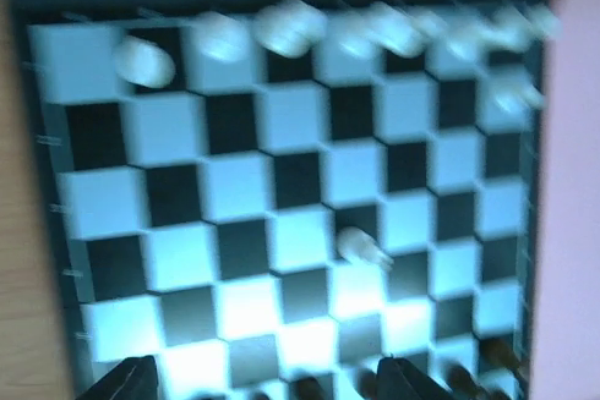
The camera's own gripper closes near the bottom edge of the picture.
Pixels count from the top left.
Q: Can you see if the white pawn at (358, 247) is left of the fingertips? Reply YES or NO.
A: NO
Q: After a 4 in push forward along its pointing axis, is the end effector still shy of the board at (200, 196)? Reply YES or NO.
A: YES
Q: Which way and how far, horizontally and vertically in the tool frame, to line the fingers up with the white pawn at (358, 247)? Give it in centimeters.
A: right: 4.9; down: 5.6
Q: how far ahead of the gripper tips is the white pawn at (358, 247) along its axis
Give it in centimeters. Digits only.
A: 15.9
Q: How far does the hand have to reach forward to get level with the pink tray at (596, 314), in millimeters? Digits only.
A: 209
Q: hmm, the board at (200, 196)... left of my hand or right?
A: left
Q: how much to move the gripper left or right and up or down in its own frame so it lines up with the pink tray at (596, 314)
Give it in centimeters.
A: right: 23.7; down: 13.8
